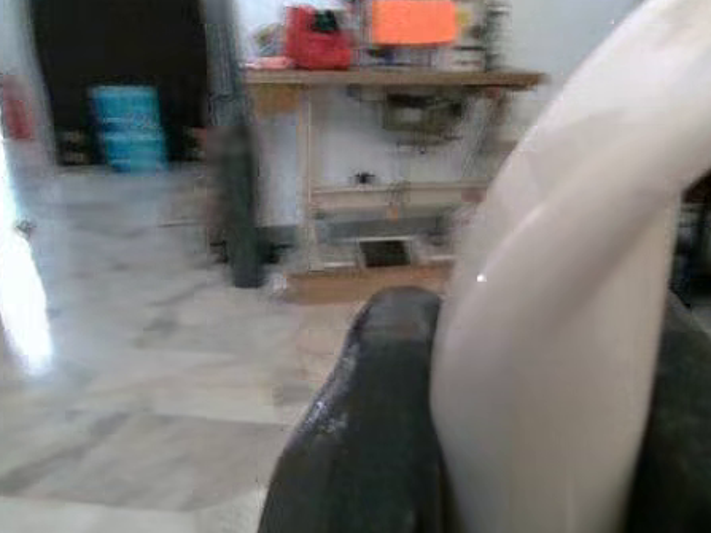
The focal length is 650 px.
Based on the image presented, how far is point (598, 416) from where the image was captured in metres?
0.06

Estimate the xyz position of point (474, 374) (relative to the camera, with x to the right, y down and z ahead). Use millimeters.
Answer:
(11, 10, 57)

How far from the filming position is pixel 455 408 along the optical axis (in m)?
0.06

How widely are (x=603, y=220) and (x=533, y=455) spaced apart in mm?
22

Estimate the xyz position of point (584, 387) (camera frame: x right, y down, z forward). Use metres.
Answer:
(0.020, 0.011, 0.055)

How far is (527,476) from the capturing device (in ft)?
0.19

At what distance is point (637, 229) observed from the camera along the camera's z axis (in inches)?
2.14

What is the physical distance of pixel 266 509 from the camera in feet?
0.20

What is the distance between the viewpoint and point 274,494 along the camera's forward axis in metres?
0.06

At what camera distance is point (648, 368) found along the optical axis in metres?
0.06

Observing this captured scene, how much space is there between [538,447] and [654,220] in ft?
0.07

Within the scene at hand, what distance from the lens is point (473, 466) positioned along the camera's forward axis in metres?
0.06

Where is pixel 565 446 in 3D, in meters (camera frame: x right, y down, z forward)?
(0.019, 0.016, 0.057)

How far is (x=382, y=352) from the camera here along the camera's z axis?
69 millimetres
